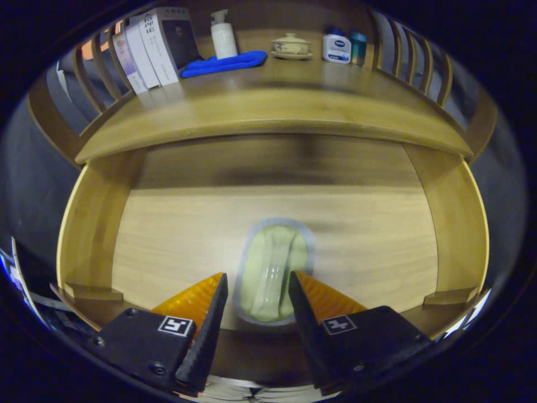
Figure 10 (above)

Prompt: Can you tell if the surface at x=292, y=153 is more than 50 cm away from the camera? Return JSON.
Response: {"estimate": false}

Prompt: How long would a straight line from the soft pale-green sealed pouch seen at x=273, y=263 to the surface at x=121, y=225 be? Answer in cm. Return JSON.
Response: {"estimate_cm": 23.8}

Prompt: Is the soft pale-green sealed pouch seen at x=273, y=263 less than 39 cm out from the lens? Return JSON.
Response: {"estimate": true}

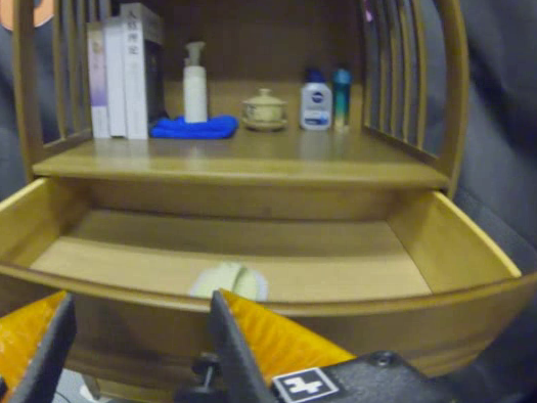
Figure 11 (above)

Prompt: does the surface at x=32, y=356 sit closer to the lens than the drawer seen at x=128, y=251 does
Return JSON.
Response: {"estimate": true}

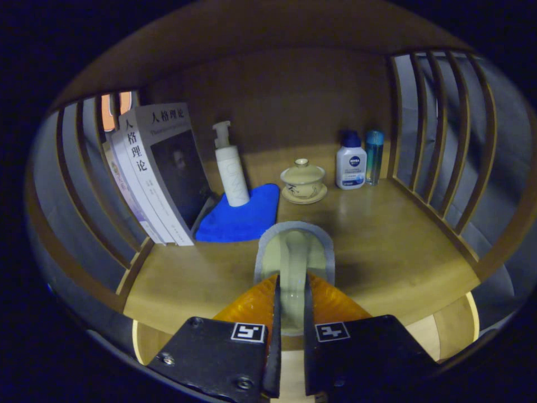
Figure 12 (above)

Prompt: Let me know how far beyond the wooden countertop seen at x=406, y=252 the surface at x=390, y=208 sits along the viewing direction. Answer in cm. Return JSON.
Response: {"estimate_cm": 8.8}

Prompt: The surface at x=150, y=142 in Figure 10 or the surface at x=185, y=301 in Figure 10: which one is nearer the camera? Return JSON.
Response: {"estimate": "surface at x=185, y=301 in Figure 10"}

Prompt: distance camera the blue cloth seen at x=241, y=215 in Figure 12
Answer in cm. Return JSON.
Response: {"estimate_cm": 29.6}

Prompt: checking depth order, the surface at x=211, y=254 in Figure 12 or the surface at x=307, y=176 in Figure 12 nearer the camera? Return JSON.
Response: {"estimate": "surface at x=211, y=254 in Figure 12"}

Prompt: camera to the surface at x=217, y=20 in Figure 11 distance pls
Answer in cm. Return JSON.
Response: {"estimate_cm": 57.5}

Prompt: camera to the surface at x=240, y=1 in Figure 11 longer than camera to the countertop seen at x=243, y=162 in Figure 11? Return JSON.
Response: {"estimate": true}

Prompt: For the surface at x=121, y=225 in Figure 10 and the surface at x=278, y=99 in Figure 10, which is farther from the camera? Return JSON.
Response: {"estimate": "surface at x=121, y=225 in Figure 10"}

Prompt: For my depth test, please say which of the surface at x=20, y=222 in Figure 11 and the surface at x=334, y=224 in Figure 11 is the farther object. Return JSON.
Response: {"estimate": "surface at x=334, y=224 in Figure 11"}

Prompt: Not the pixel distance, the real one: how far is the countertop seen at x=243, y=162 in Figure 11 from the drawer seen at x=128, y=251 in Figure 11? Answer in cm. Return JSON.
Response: {"estimate_cm": 19.5}

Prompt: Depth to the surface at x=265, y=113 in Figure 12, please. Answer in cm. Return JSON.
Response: {"estimate_cm": 30.0}

